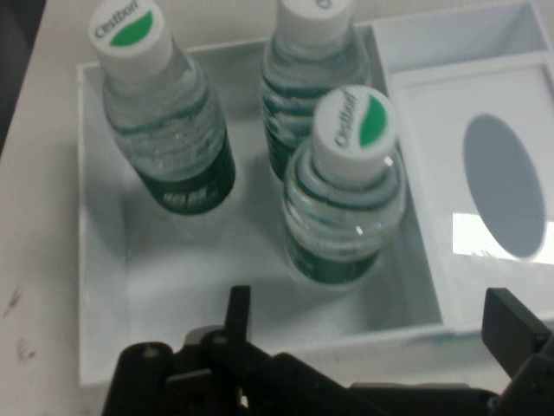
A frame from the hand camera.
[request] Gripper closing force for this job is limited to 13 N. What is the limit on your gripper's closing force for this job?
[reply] The closing force is limited to 13 N.
[request] What distance is the box wall at pixel x=104, y=287 from the camera at (cm)?
[reply] 32.5 centimetres.
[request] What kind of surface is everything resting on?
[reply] A pale, whitish tabletop
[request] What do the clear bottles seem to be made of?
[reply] Clear plastic
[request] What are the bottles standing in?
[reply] A white box
[request] Can you measure the spot at x=450, y=146 to the box wall at pixel x=104, y=287 (cm)?
[reply] 23.0 centimetres.
[request] Depth of the spot at x=280, y=185 from the viewer (cm)?
[reply] 39.2 centimetres.
